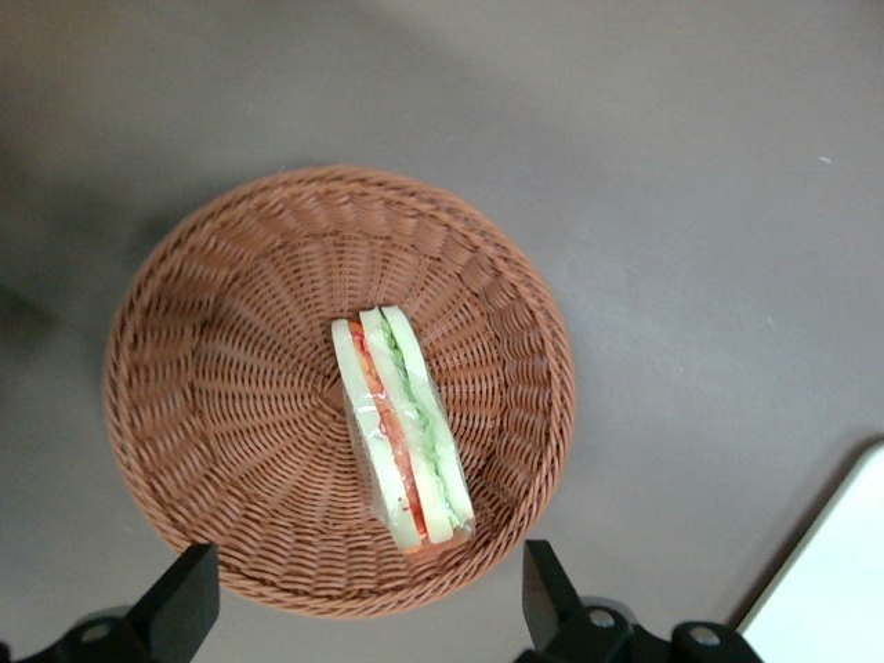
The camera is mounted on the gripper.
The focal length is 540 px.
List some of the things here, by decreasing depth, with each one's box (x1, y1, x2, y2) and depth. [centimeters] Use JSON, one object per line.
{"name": "white rectangular board", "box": [739, 443, 884, 663], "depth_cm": 44.1}
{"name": "brown wicker basket", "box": [105, 167, 575, 617], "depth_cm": 37.4}
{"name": "wrapped sandwich", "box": [332, 307, 474, 554], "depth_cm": 29.4}

